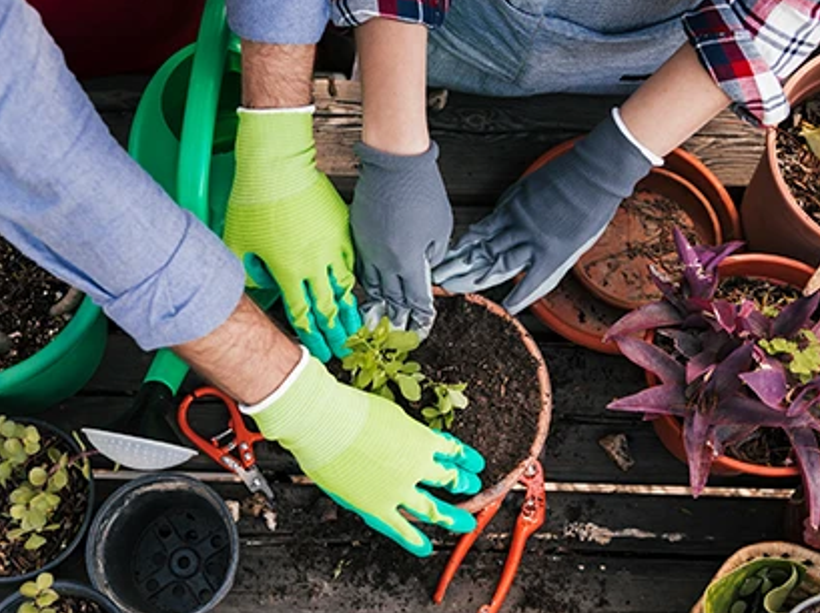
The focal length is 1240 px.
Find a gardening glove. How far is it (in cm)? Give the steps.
Pixel: (293, 225)
Endpoints: (255, 109), (335, 355)
Size in the image = sqrt((335 - 255)^2 + (355 - 109)^2) = 259 px
Real size: about 18.4 cm
Depth = focal length * real size / size in the image = 1240 * 18.4 / 259 = 88.1 cm
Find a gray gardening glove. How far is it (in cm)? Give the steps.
Pixel: (548, 219)
Endpoints: (456, 293), (636, 145)
Size in the image = sqrt((636 - 456)^2 + (293 - 145)^2) = 233 px
Real size: about 17.2 cm
Depth = focal length * real size / size in the image = 1240 * 17.2 / 233 = 91.5 cm
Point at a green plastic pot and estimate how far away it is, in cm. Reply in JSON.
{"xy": [1, 385], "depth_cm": 85.3}
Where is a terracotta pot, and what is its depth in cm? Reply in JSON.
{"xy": [816, 241], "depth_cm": 90.8}
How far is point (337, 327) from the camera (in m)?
0.91
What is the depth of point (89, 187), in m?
0.64
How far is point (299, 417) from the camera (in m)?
0.83
